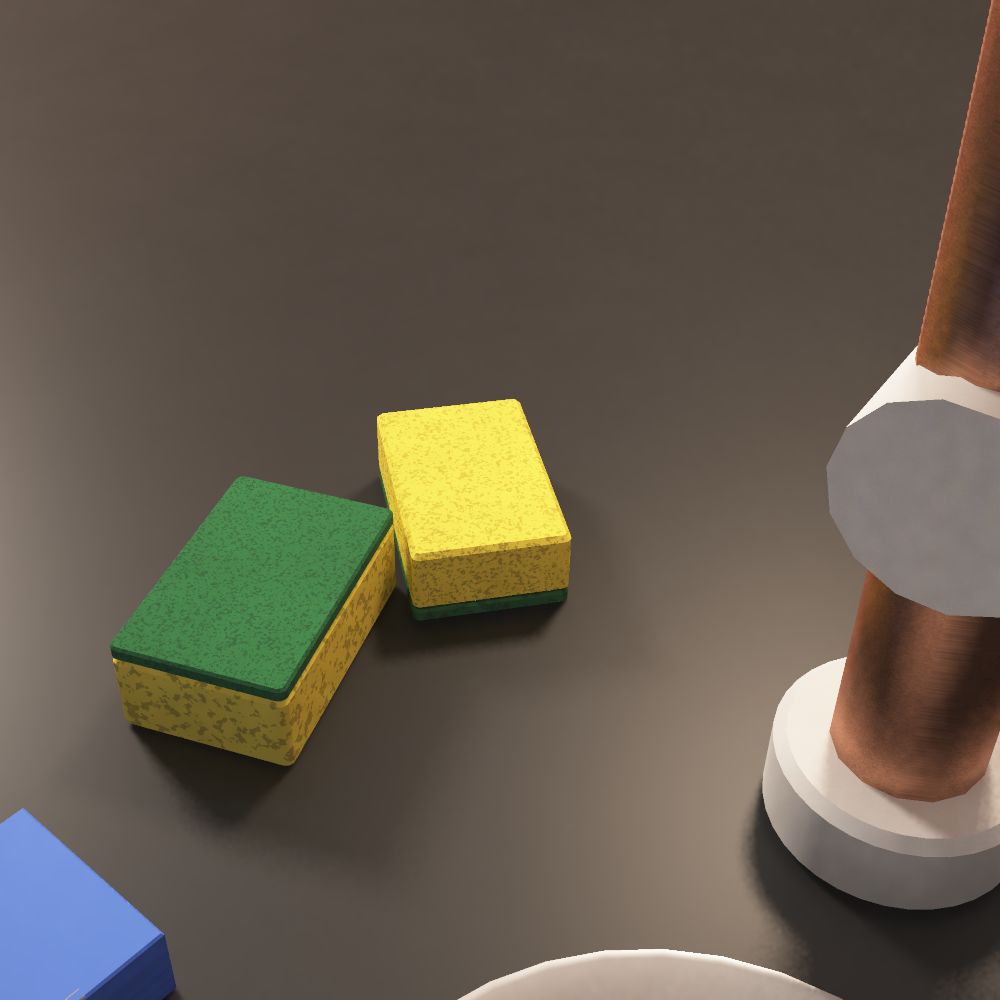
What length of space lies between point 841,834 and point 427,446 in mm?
237

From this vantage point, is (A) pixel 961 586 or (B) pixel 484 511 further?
(B) pixel 484 511

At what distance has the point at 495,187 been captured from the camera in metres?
0.853

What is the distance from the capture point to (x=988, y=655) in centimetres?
41.7

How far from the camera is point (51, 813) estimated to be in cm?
49.2

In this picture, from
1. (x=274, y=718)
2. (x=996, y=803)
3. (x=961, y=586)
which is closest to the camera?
(x=961, y=586)

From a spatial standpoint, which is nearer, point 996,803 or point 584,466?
point 996,803

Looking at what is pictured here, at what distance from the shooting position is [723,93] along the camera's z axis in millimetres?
962

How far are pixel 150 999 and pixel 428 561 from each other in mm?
188

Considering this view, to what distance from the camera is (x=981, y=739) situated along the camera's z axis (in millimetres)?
443

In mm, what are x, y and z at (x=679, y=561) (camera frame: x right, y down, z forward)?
(74, 25, 597)

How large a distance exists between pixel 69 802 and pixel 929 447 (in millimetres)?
310

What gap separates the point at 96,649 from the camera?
1.814ft

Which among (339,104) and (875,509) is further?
(339,104)

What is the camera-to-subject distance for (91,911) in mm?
428

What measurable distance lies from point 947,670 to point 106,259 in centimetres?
52.8

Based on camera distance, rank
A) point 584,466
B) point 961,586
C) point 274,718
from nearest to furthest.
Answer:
point 961,586
point 274,718
point 584,466

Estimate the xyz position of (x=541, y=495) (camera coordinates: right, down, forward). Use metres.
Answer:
(0.016, -0.002, 0.575)

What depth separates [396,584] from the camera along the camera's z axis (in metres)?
0.584

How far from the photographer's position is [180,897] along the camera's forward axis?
18.38 inches

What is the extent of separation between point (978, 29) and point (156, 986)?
0.914 metres

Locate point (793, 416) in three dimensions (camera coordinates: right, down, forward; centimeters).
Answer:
(13.8, -3.9, 67.8)

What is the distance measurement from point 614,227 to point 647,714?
0.369 metres
